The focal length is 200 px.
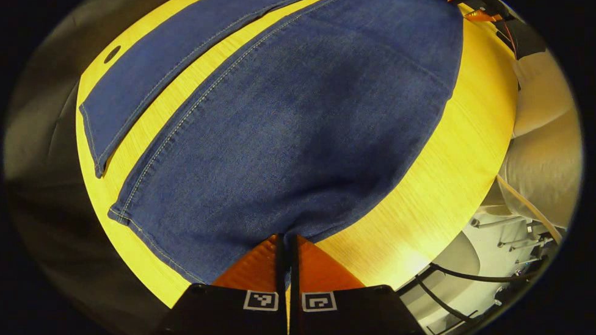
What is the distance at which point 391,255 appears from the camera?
0.432 feet

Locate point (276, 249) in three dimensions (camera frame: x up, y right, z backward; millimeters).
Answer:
(-59, -13, -113)

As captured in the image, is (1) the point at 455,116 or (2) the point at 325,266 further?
(1) the point at 455,116

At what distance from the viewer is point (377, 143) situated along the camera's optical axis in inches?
5.36

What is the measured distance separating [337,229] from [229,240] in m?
0.084

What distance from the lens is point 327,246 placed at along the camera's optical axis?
13.7 cm

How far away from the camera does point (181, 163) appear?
0.147 meters

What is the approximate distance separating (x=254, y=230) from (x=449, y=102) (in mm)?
218

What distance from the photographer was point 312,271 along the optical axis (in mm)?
90

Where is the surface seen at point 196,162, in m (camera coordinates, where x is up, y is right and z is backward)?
(0.004, -0.084, -0.146)

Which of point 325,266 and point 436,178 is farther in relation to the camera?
point 436,178

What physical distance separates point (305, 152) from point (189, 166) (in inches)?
3.84

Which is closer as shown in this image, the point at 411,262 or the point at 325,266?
the point at 325,266

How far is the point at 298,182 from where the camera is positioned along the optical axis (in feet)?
0.459

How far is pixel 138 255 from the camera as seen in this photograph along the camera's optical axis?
0.150 m

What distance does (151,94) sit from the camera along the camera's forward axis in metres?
0.165

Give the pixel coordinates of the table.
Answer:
(112,53)

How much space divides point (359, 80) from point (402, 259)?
0.568ft
